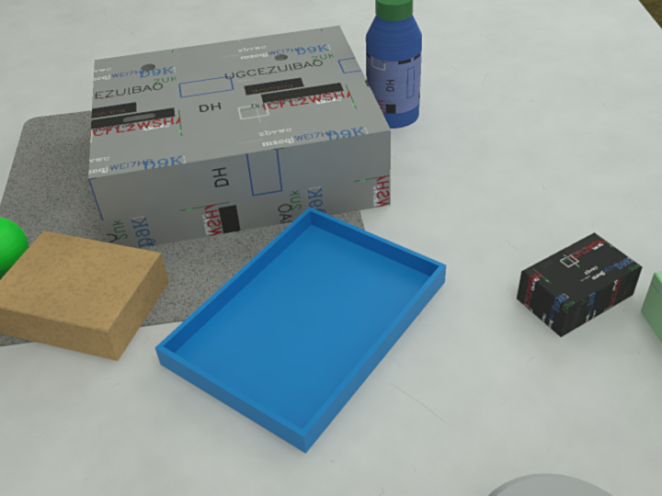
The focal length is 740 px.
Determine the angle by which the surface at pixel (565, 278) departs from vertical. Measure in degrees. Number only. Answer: 90
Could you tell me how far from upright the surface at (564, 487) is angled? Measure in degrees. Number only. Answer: 90
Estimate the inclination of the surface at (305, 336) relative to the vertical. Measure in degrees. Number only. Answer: 90
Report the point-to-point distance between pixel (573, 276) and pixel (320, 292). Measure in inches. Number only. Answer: 6.3
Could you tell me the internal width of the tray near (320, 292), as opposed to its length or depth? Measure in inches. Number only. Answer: 4.1
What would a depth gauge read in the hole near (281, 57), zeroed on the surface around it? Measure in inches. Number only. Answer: 0.2
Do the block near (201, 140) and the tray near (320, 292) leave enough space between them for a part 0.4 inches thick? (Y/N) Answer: N.
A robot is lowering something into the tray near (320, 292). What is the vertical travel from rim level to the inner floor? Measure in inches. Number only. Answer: 0.5
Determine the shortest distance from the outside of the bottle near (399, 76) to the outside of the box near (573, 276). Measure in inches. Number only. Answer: 8.1
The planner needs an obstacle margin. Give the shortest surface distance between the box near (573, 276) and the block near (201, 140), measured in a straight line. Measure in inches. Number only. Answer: 4.9
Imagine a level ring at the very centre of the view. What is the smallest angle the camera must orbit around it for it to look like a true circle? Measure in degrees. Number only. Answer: 47
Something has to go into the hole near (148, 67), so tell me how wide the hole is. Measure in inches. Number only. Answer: 0.5
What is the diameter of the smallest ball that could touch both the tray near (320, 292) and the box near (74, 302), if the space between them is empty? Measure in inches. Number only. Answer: 1.0
